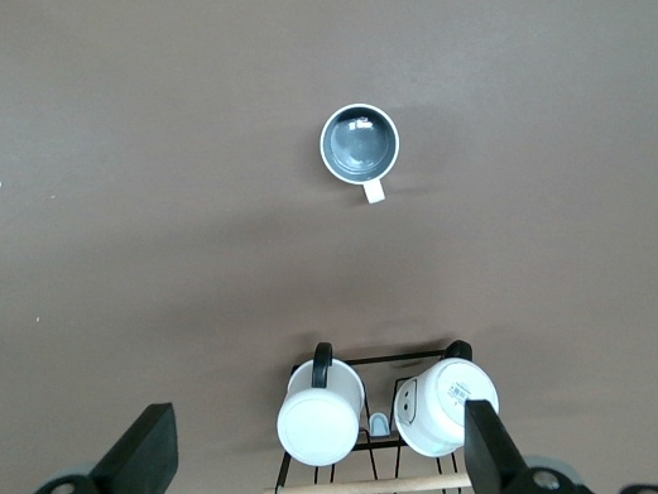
**Question:** what depth is the spot at (x=49, y=198) at
**Answer:** 0.651 meters

**Question:** i need the depth for the spot at (x=339, y=229)
**Answer:** 0.629 meters

**Question:** Camera-to-spot at (x=455, y=166) range?
**Answer:** 0.597 meters

**Question:** distance from camera to the spot at (x=635, y=73)?
**Answer:** 0.552 meters

**Question:** How far is the spot at (x=635, y=73) located from the spot at (x=49, y=198)?
**Answer:** 0.749 meters

**Question:** what is distance of the spot at (x=557, y=287) to the camera
**Answer:** 0.623 meters

**Question:** Depth to the spot at (x=329, y=0), please.
**Answer:** 0.563 meters

**Question:** Give me the range from the camera to the spot at (x=438, y=156).
**Answer:** 0.596 meters

